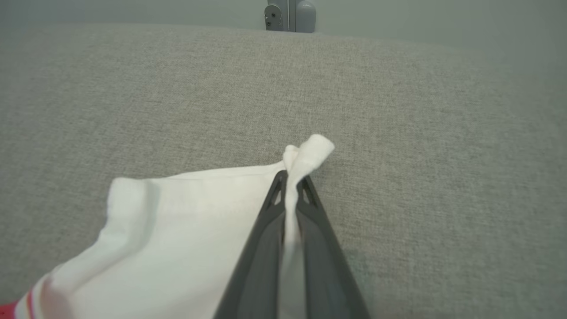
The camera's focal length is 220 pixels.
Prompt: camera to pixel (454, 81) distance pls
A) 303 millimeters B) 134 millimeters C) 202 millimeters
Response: B)

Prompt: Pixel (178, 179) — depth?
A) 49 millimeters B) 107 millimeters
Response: B)

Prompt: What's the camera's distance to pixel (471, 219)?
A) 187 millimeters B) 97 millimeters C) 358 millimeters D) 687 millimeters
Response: B)

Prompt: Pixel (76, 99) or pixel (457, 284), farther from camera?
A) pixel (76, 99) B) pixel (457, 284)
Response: A)

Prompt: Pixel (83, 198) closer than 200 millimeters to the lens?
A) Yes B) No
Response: A)

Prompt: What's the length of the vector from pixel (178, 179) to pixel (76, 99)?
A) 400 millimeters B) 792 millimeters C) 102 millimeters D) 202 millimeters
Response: C)

